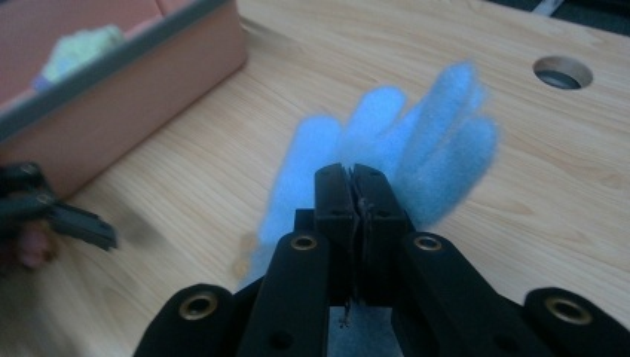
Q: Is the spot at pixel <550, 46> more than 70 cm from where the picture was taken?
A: no
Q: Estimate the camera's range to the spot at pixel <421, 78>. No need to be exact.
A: 32 cm
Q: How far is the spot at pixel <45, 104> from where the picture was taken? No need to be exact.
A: 21 cm
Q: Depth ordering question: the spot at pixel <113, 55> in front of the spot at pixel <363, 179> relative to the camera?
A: no
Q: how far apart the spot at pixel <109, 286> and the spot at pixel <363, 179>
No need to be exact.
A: 21 cm
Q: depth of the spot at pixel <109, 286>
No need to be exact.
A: 22 cm
